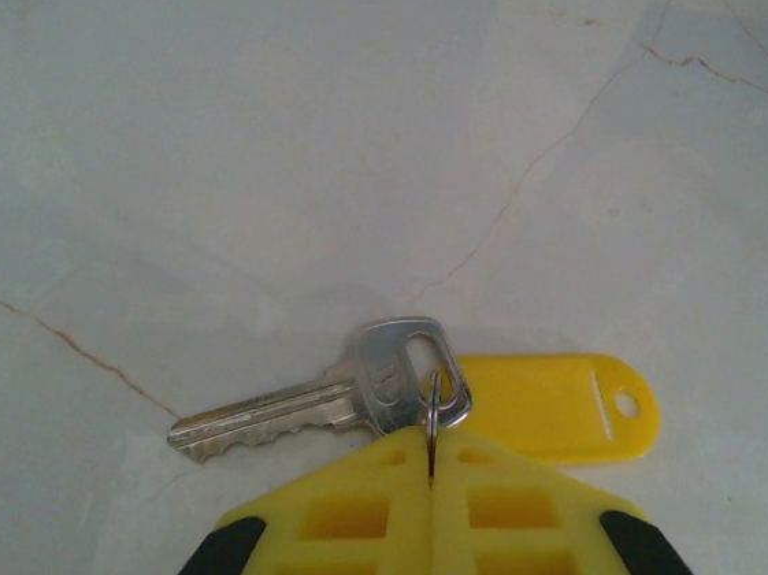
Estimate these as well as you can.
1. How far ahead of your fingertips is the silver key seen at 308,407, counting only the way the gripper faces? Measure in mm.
7mm
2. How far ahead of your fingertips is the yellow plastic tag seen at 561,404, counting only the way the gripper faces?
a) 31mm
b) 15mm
b) 15mm
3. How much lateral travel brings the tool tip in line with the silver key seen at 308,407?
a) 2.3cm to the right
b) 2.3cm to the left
b) 2.3cm to the left
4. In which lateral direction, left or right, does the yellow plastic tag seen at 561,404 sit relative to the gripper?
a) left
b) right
b) right
